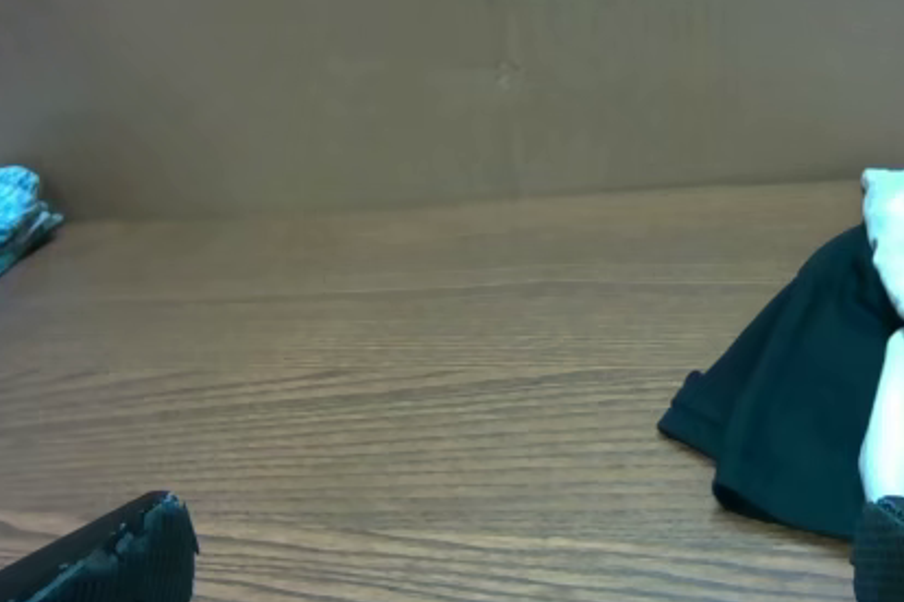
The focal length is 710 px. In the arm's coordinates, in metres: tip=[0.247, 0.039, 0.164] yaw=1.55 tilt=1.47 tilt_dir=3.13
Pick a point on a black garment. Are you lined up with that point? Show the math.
Black garment: at (769, 411)
Where the gripper would land, going straight down: below the image
Offset right in the image ≈ 0.098 m
Offset up in the image ≈ 0.196 m
Image right, in the arm's axes = (cos(yaw), sin(yaw)) = (cos(1.55), sin(1.55)) = (0.021, 1.000)
Image up, in the arm's axes = (-sin(yaw), cos(yaw)) = (-1.000, 0.021)
Move = offset right × image right + offset up × image up = 0.098 × (0.021, 1.000) + 0.196 × (-1.000, 0.021) = (-0.194, 0.102) m
Goal = tip + move = (0.247, 0.039) + (-0.194, 0.102) = (0.053, 0.141) m
Distance to move = √((-0.194)² + 0.102²) = 0.219 m
Lined up (within 0.02 m)? 0.219 ≥ 0.02, so no
